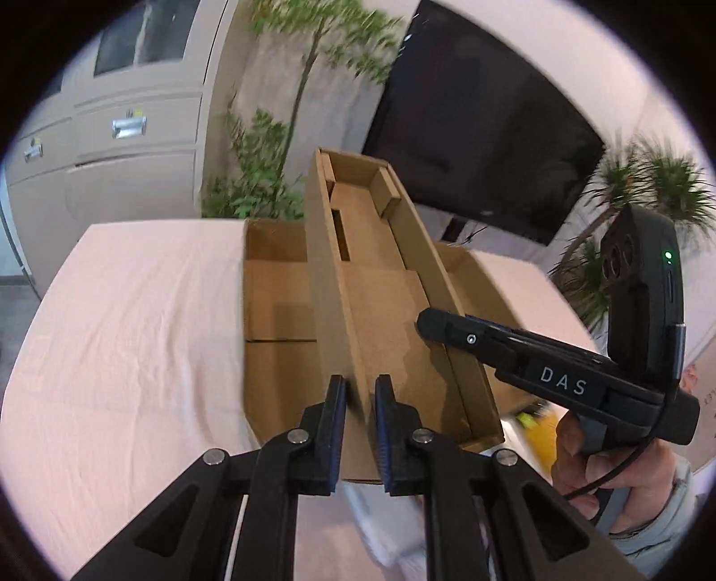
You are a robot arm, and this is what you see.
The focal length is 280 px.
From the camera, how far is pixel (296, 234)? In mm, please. Depth: 426 mm.
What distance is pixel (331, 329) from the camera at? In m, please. 0.157 m.
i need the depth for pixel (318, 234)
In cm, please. About 19.5 cm.
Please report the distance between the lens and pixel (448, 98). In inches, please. Roughly 24.0 in from the viewpoint.
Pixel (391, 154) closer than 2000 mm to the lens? Yep.
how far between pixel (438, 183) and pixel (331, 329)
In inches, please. The distance is about 33.3 in.
